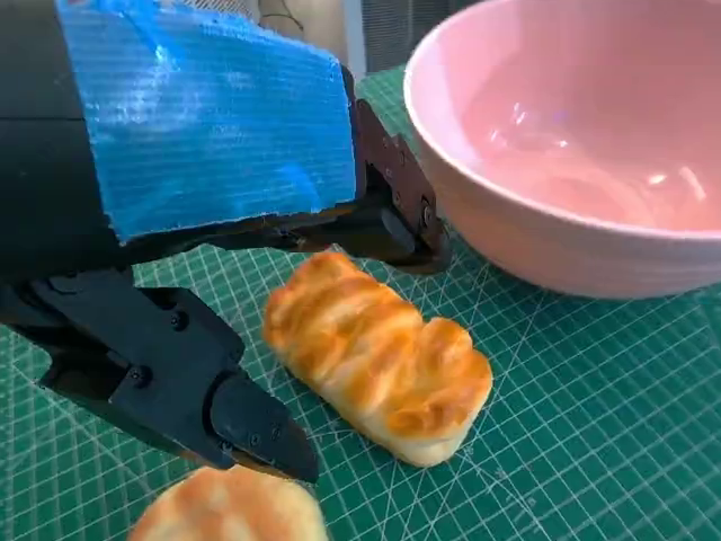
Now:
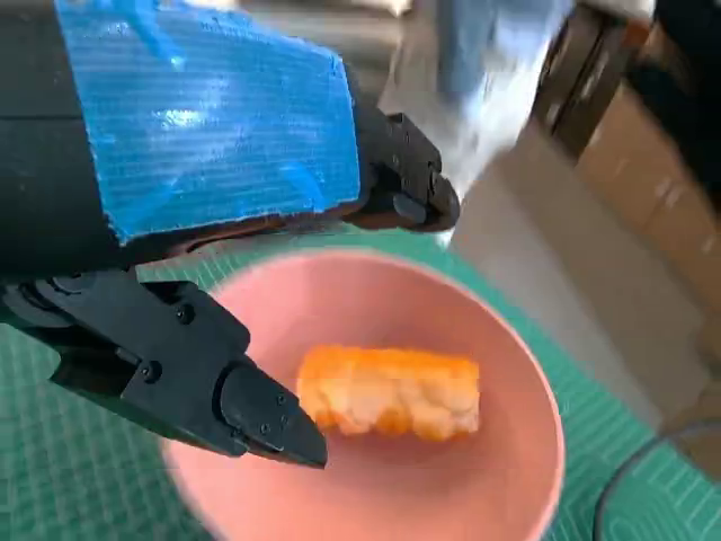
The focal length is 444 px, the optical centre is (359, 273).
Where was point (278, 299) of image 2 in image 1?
[488, 45]
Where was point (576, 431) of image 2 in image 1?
out of view
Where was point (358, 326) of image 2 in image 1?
[570, 78]
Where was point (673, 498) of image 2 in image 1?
out of view
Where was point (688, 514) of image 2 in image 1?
out of view
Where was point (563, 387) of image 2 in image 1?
out of view
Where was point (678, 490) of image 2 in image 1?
out of view
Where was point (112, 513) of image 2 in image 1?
[361, 263]
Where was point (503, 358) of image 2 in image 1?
out of view
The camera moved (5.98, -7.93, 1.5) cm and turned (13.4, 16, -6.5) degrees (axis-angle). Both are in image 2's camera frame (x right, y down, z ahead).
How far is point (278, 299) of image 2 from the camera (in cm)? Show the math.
Same point in image 1: (488, 45)
Lens distortion: small
With the camera's turn undone = (488, 45) rotated by (-13.4, -16, 6.5) degrees = (372, 178)
Disparity in y = 178 - 299 = -121 px
Pixels from centre = 178 - 273 = -95 px
Depth = (focal length * move down - pixels from centre * move ahead) / disparity = (444 * (-7.93) - (-95) * 1.5) / (-121) = (-3520.92 - (-142.5)) / (-121) = -3378.42 / (-121) = 27.9 cm
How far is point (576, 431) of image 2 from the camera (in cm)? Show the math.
Same point in image 1: out of view, so can't triangulate
Estimated depth ~ 34.0 cm
